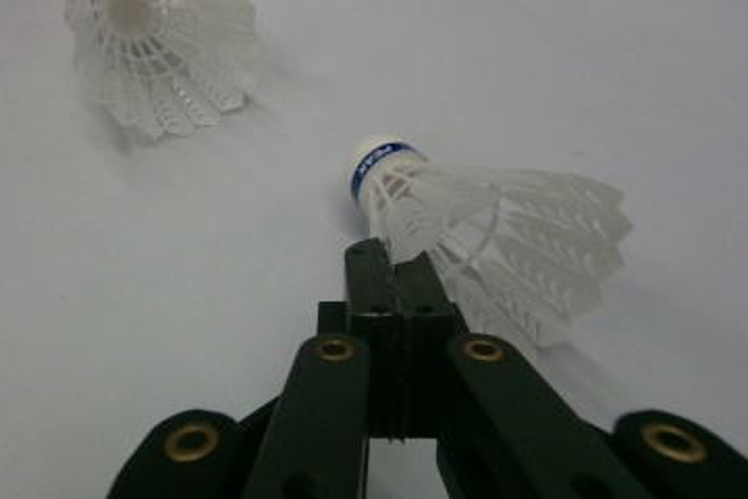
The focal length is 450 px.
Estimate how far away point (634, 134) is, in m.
0.18
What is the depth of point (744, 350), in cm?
12.7
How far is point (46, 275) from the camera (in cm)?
13.7
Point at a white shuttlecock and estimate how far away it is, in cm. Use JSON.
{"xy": [165, 53], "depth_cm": 19.6}
